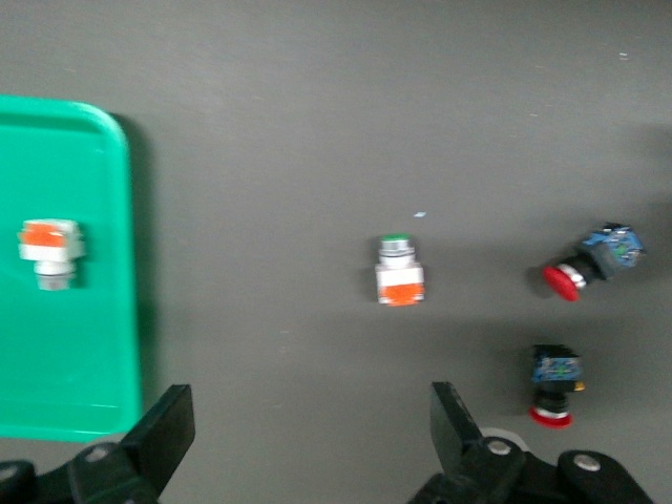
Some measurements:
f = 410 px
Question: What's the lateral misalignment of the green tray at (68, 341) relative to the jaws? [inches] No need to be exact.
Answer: Left by 11 inches.

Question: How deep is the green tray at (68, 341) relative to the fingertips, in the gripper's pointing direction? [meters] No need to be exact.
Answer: Roughly 0.25 meters.

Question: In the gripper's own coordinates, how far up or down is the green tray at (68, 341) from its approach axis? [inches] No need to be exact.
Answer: Down by 2 inches.

